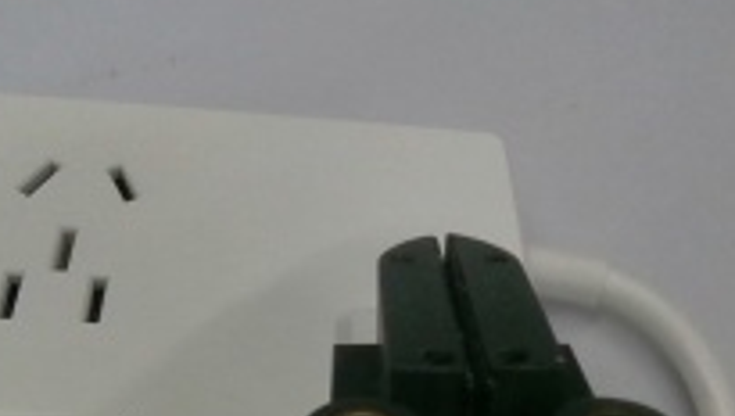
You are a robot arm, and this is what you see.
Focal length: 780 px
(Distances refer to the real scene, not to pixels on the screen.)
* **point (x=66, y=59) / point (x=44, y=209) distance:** 69 millimetres
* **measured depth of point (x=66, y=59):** 183 millimetres
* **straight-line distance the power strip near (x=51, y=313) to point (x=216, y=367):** 26 millimetres
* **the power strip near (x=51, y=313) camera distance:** 115 millimetres
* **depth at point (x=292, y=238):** 130 millimetres
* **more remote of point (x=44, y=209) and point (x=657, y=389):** Point (x=657, y=389)
